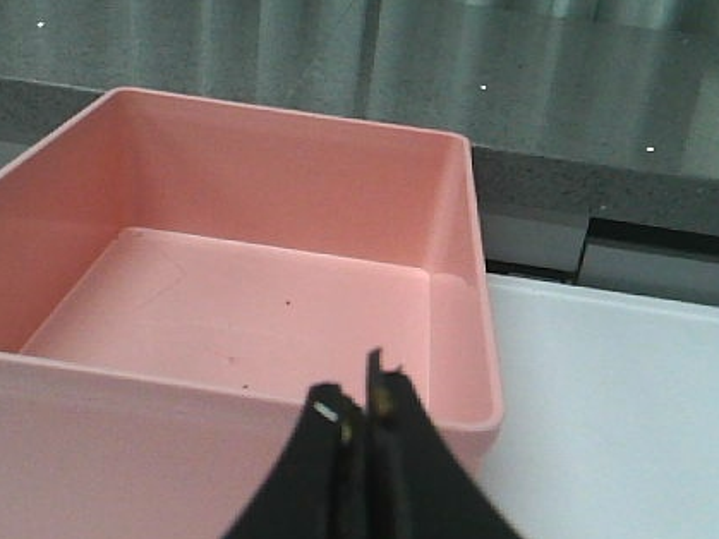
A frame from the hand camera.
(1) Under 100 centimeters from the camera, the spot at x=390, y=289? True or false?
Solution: true
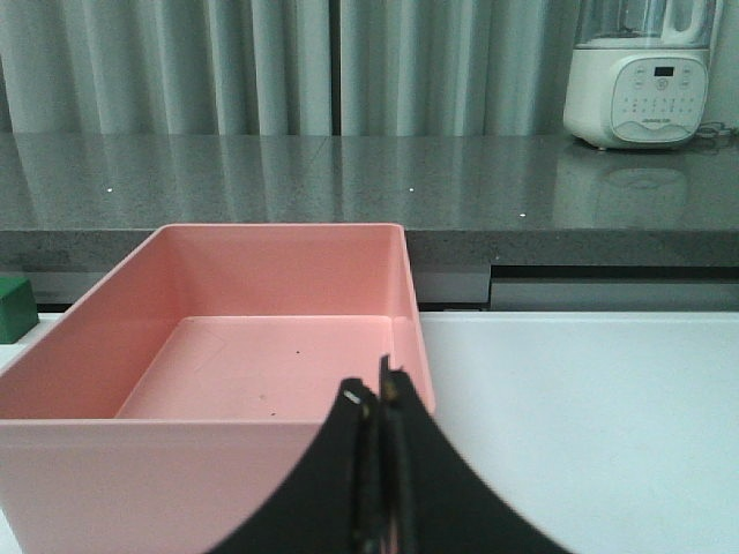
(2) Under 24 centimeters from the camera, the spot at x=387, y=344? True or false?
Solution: false
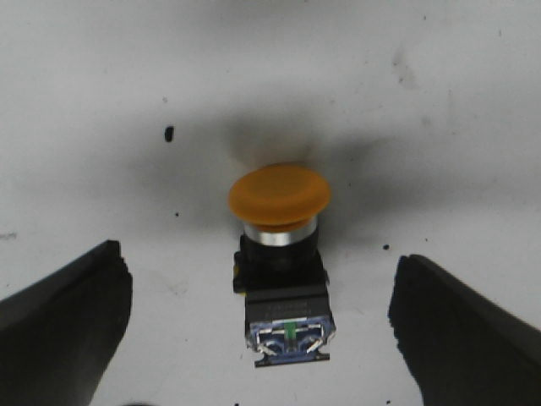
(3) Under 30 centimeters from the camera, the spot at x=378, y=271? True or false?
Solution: true
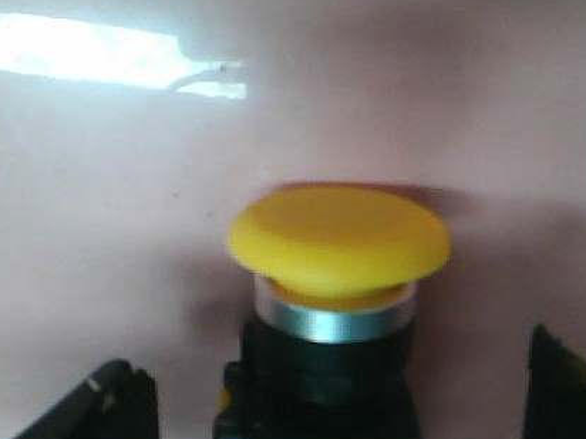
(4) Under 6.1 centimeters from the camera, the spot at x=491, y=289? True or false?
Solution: false
